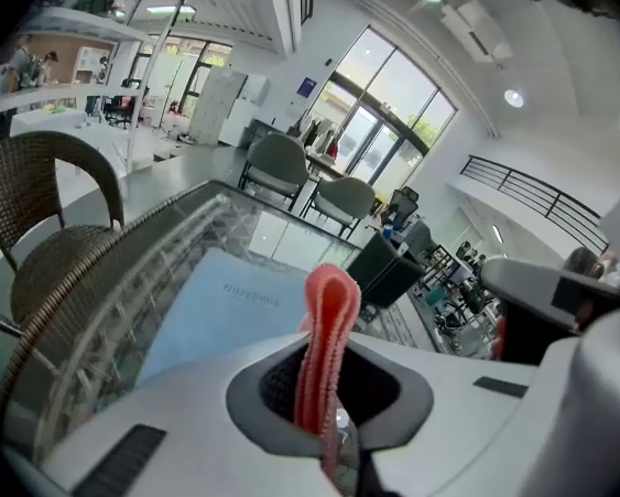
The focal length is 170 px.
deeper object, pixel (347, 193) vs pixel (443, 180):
pixel (443, 180)
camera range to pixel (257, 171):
1.22 m
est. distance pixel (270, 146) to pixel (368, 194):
0.75 m
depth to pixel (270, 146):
0.95 m
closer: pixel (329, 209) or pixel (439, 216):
pixel (329, 209)
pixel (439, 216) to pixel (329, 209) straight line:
5.60 m
